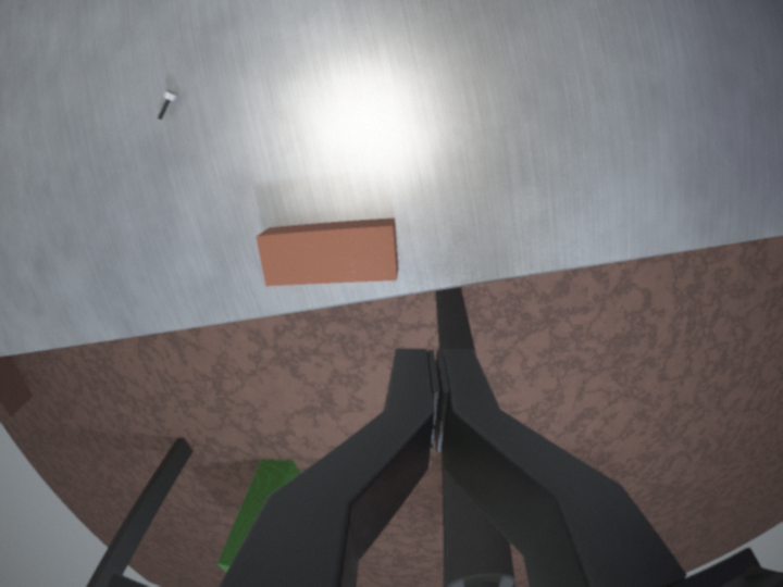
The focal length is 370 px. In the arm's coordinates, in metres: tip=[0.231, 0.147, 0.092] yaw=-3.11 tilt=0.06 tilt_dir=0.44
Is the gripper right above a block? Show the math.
Block: at (330, 252)
Where the gripper would land: (427, 245)
Offset right in the picture ≈ -0.053 m
Offset up in the picture ≈ 0.001 m
Picture right, in the arm's axes = (cos(yaw), sin(yaw)) = (cos(-3.11), sin(-3.11)) = (-1.000, -0.032)
Picture up, in the arm's axes = (-sin(yaw), cos(yaw)) = (0.032, -1.000)
Move = offset right * picture right + offset up * picture up = -0.053 * (-1.000, -0.032) + 0.001 * (0.032, -1.000) = (0.053, 0.001) m
Target = tip + move = (0.231, 0.147) + (0.053, 0.001) = (0.284, 0.148) m
Distance to move = sqrt(0.053^2 + 0.001^2) = 0.053 m
Lined up (within 0.02 m)? 0.053 >= 0.02, so no
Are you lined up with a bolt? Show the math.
Bolt: at (169, 97)
Where the gripper would land: (427, 245)
Offset right in the picture ≈ -0.158 m
Offset up in the picture ≈ 0.099 m
Picture right, in the arm's axes = (cos(yaw), sin(yaw)) = (cos(-3.11), sin(-3.11)) = (-1.000, -0.032)
Picture up, in the arm's axes = (-sin(yaw), cos(yaw)) = (0.032, -1.000)
Move = offset right * picture right + offset up * picture up = -0.158 * (-1.000, -0.032) + 0.099 * (0.032, -1.000) = (0.161, -0.094) m
Target = tip + move = (0.231, 0.147) + (0.161, -0.094) = (0.392, 0.053) m
Distance to move = sqrt(0.161^2 + (-0.094)^2) = 0.186 m
Lined up (within 0.02 m)? 0.186 >= 0.02, so no
